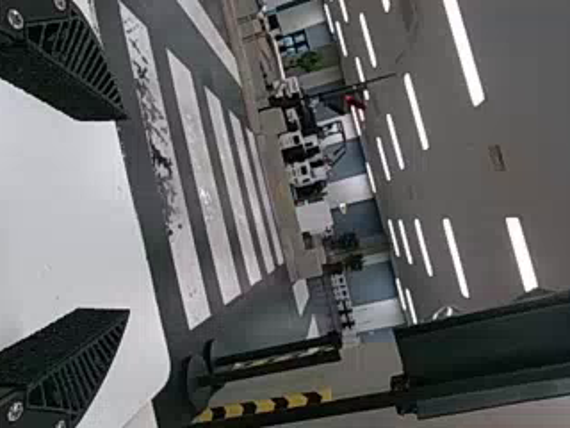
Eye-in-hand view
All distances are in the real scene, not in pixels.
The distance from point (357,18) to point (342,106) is 4.04 m.
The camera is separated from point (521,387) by 1.40 m.
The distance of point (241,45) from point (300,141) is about 3.11 m.
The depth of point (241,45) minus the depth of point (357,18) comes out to -2.64 m.
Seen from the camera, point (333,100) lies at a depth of 6.59 m.
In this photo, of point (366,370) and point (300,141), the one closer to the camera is point (366,370).
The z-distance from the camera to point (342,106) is 6.64 m.
